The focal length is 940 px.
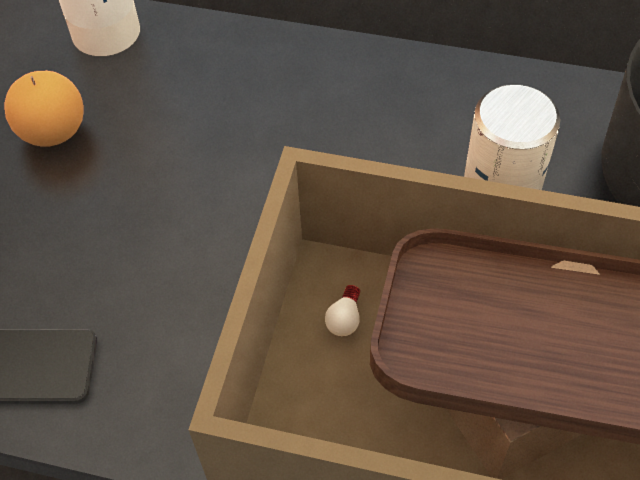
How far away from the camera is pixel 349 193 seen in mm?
799

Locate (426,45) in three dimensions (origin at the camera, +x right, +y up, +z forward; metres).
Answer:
(0.116, 0.211, 1.017)

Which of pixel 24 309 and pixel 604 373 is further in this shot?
pixel 24 309

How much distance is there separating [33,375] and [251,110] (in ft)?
1.147

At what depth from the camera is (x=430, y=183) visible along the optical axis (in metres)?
0.763

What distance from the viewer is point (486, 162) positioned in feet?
2.724

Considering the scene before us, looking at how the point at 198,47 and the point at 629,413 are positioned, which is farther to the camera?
the point at 198,47

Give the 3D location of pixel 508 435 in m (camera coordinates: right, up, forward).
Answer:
(0.136, -0.141, 0.674)

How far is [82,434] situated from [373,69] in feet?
1.579

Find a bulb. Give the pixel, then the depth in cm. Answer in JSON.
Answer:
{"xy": [344, 313], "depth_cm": 79.8}

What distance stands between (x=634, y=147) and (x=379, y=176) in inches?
9.43

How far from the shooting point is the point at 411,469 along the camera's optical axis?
63.0cm

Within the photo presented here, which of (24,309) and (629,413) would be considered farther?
(24,309)

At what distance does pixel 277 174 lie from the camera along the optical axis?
2.534ft

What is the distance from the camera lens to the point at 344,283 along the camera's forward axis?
849 millimetres

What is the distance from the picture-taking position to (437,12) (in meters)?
1.301

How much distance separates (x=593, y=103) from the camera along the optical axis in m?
0.964

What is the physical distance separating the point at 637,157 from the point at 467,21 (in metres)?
0.529
